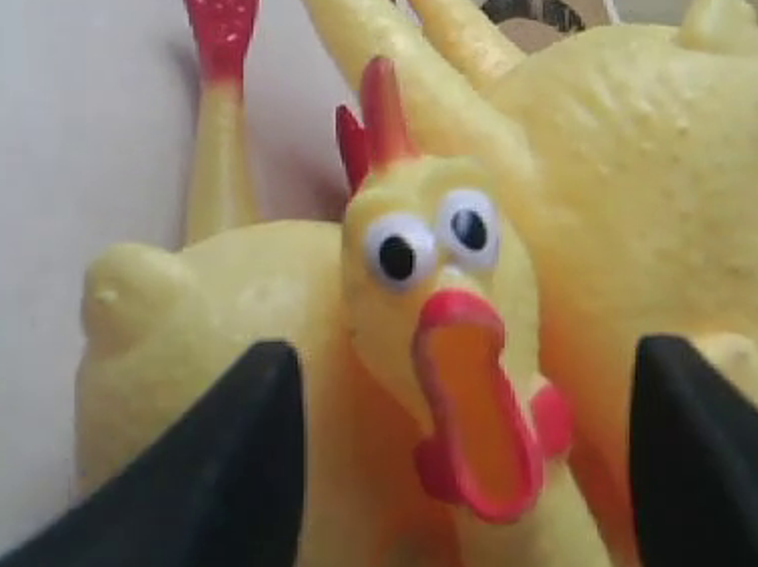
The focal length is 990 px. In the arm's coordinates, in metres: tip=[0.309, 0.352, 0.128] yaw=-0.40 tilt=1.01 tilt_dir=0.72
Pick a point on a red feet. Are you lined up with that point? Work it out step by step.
Red feet: pixel (220, 11)
Going straight down, the gripper lands at: (74, 544)
Gap right in the image ≈ 0.006 m
Gap up in the image ≈ 0.140 m
Image right, in the arm's axes = (cos(yaw), sin(yaw)) = (cos(-0.40), sin(-0.40)) = (0.921, -0.389)
Image up, in the arm's axes = (-sin(yaw), cos(yaw)) = (0.389, 0.921)
Move = gap right × image right + gap up × image up = 0.006 × (0.921, -0.389) + 0.140 × (0.389, 0.921) = (0.060, 0.127) m
Goal = tip + move = (0.309, 0.352) + (0.060, 0.127) = (0.369, 0.479) m
Distance to move = √(0.060² + 0.127²) = 0.140 m
Lined up (within 0.02 m)? 0.140 ≥ 0.02, so no
